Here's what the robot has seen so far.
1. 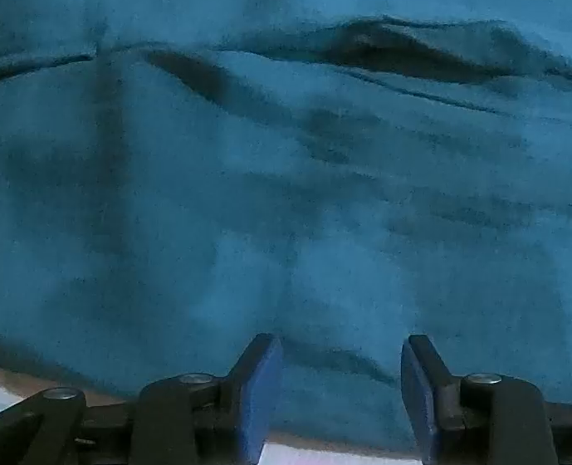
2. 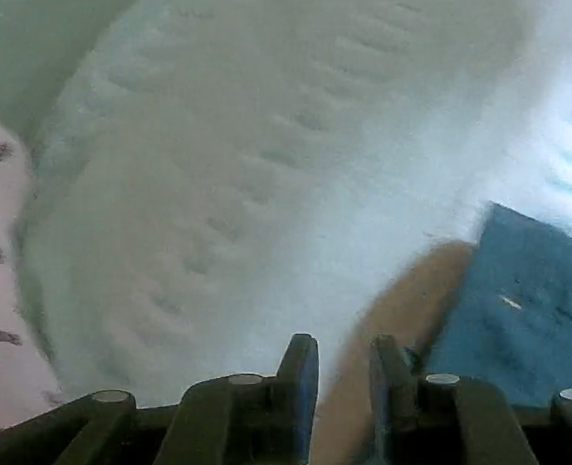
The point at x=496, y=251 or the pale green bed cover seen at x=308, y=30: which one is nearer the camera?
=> the point at x=496, y=251
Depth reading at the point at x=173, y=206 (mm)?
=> about 327mm
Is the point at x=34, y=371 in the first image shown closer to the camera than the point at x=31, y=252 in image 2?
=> yep
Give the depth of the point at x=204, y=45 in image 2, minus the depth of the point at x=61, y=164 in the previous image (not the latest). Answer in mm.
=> 70mm
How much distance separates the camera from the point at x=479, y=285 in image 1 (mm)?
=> about 279mm
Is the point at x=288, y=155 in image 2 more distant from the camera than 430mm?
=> nope
